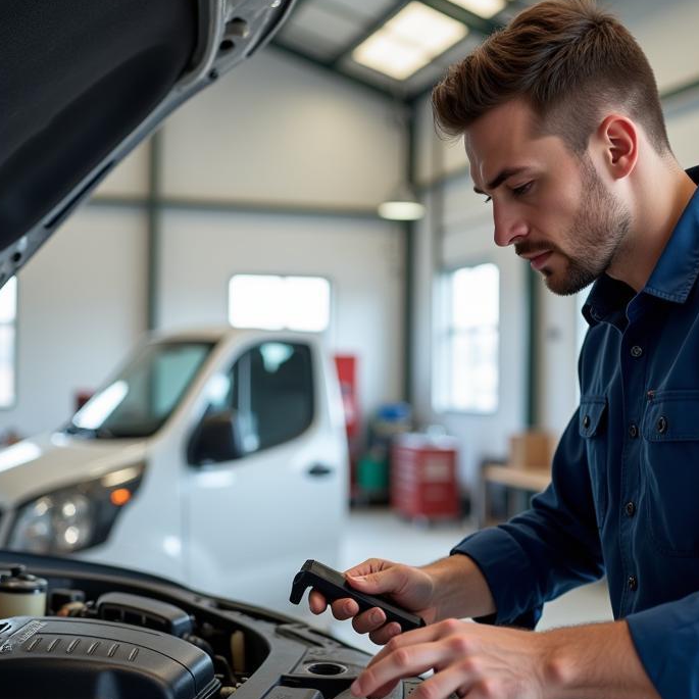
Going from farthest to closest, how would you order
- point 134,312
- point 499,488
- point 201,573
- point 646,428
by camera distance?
point 134,312
point 499,488
point 201,573
point 646,428

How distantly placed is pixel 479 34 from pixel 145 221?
401 centimetres

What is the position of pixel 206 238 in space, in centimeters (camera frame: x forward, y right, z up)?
(1114, -150, 117)

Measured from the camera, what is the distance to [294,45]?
11501 mm

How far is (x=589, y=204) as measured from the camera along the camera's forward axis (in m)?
1.33

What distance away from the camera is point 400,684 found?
5.15 feet

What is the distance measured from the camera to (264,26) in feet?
6.21

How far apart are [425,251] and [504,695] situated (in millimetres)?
10520

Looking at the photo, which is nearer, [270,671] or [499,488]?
[270,671]

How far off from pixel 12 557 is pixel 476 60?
4.89ft

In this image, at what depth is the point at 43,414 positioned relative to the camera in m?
10.6

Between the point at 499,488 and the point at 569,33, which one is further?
the point at 499,488

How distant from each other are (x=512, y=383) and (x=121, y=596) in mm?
7803

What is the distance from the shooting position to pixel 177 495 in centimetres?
400

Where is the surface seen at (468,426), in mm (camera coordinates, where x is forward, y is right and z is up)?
(10317, 1197, -767)

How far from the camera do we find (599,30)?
1365mm

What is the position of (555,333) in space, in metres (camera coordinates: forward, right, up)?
(8.73, 1.75, 0.14)

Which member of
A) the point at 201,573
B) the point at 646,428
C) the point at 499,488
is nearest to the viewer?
the point at 646,428

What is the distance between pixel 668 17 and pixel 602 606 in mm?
4210

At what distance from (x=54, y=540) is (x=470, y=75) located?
2.84 m

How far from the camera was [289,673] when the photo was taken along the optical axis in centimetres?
150

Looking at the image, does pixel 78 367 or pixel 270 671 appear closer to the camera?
pixel 270 671

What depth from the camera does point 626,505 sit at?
4.55 ft
